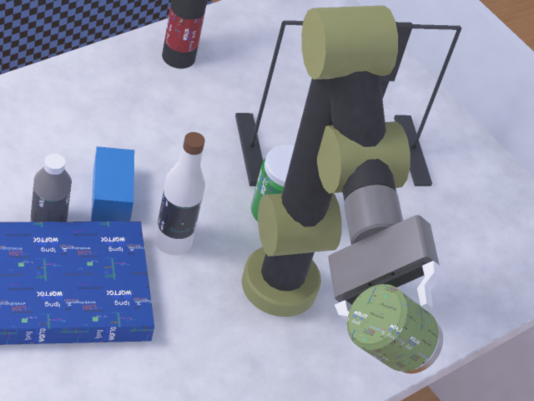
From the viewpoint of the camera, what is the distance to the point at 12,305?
1.989 m

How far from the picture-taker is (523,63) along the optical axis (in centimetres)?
233.8

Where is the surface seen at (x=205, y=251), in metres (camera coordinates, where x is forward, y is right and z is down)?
(2.172, -0.096, 0.079)

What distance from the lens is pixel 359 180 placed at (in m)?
1.810

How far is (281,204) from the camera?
1.995 metres

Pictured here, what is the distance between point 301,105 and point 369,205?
673mm

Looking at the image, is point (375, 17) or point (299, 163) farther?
point (299, 163)

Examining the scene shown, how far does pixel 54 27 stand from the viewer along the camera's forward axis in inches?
111.77

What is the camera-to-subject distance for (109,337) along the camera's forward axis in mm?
2016

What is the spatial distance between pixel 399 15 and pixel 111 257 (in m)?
0.801

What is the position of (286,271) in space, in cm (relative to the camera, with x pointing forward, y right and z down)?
(206.9, 2.9, 10.6)

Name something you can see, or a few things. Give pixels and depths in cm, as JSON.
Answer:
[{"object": "block", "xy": [113, 185], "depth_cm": 215.5}, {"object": "bottle", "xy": [182, 199], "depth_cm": 205.7}]

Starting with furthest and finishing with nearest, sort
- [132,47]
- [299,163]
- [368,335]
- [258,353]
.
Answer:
[132,47], [258,353], [299,163], [368,335]

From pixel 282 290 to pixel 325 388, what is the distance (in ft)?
0.540

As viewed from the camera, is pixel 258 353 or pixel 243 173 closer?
pixel 258 353

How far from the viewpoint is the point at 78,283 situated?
6.680 ft

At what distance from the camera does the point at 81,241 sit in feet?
6.854

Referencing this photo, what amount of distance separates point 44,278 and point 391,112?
2.448 ft
